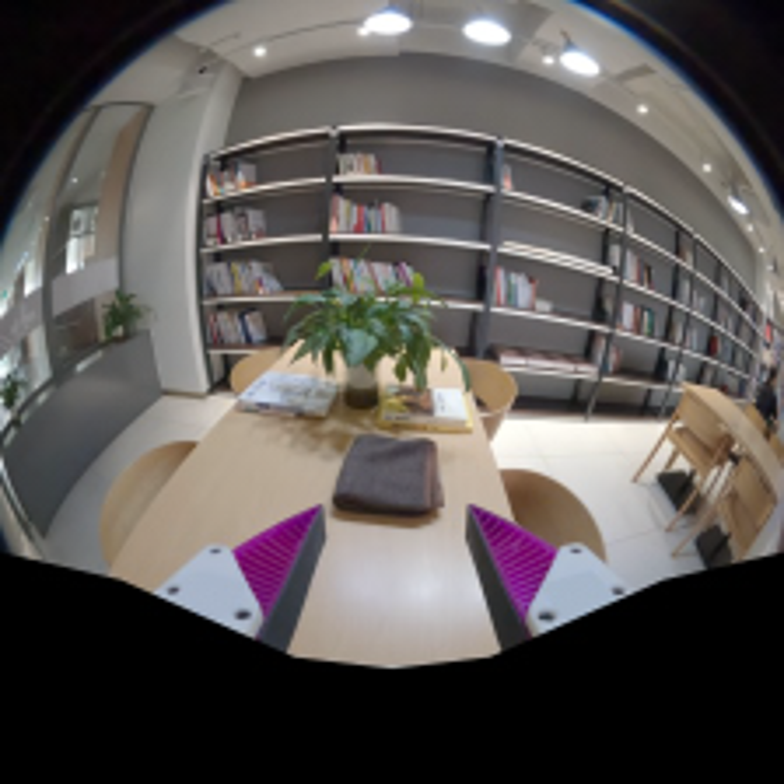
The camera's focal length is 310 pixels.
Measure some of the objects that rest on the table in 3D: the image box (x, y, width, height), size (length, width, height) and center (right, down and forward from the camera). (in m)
1. dark brown folded cloth: [332, 434, 112, 80]; [0.180, 0.164, 0.042]; [0.000, 0.155, 0.548] m

